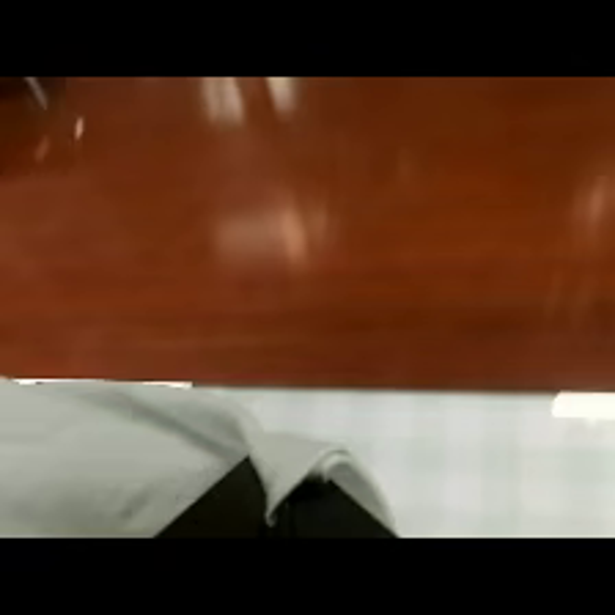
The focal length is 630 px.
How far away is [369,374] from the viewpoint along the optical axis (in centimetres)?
75.7

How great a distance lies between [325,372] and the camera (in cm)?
76.7

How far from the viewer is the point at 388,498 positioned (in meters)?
0.68

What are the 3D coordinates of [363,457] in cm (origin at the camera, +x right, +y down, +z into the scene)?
(11.0, 13.2, 71.8)

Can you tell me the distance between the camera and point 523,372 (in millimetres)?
725

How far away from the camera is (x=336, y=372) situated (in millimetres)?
764

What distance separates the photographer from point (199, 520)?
13.9 cm

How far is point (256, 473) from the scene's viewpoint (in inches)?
6.75

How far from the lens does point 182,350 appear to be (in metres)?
0.80

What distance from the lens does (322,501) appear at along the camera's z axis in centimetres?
15.0
